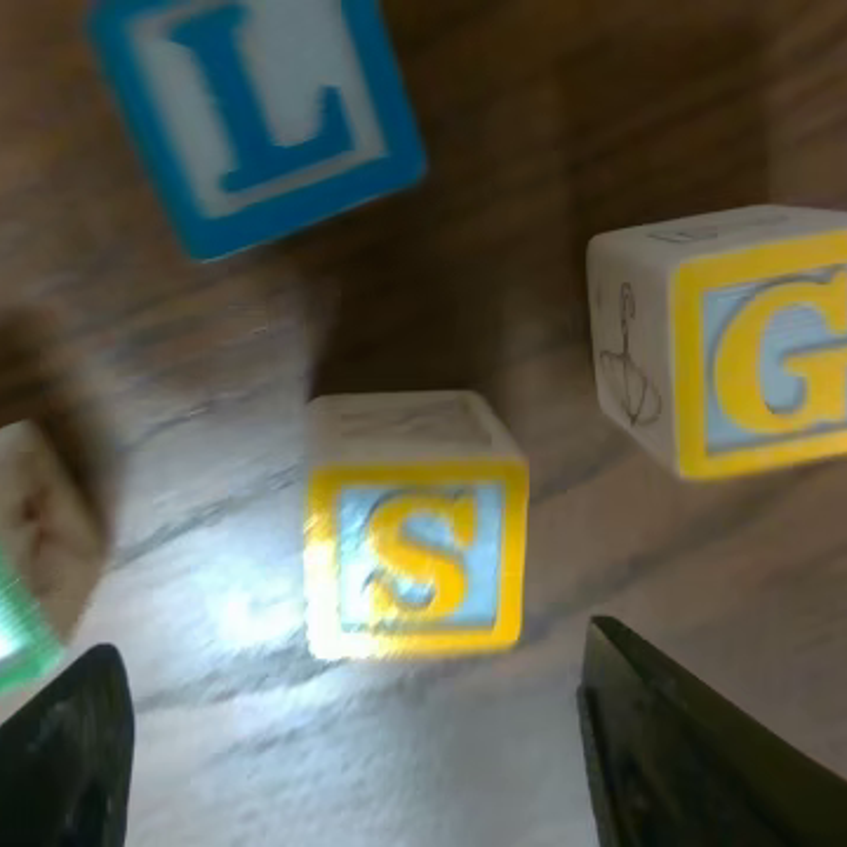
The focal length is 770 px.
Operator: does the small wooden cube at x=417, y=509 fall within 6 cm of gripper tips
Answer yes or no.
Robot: Yes.
